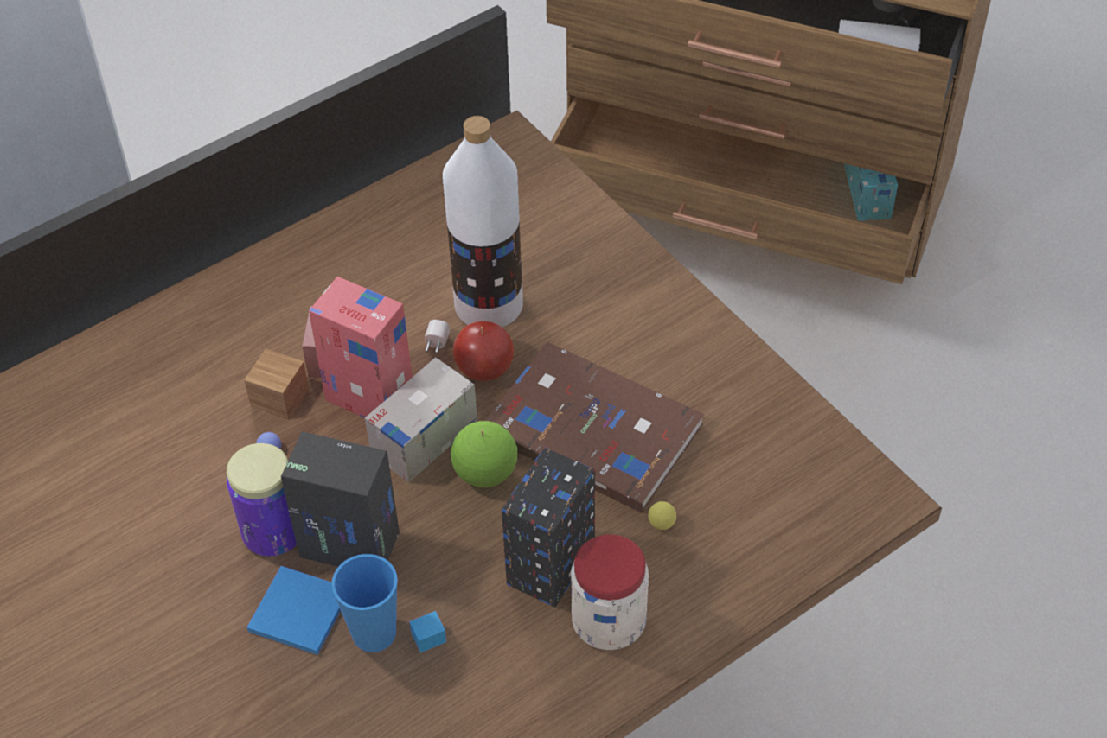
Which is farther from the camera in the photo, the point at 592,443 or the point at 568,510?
the point at 592,443

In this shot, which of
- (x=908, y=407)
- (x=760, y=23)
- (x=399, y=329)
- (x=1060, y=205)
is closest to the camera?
(x=399, y=329)

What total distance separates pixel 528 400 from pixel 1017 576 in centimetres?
117.4

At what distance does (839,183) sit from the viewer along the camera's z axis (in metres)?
3.300

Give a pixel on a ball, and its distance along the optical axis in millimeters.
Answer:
(662, 515), 1988 millimeters

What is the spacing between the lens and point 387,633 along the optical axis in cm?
189.4

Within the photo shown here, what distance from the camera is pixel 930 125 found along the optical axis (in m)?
3.019

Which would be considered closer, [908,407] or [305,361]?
[305,361]

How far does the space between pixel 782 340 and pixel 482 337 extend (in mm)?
1237

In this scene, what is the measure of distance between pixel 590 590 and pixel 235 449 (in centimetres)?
51.5

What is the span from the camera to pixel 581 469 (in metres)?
1.879

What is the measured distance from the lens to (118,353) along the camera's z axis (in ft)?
7.183

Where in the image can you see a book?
(598, 423)

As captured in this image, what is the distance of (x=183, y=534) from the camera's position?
2.017m

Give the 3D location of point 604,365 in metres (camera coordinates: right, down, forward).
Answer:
(0.064, -0.004, 2.165)

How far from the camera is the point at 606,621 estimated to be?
6.102ft

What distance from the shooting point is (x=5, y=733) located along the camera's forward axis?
186.1 centimetres

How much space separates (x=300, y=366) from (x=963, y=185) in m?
1.814

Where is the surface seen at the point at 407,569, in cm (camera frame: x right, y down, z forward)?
(-16.6, 22.9, 198.2)
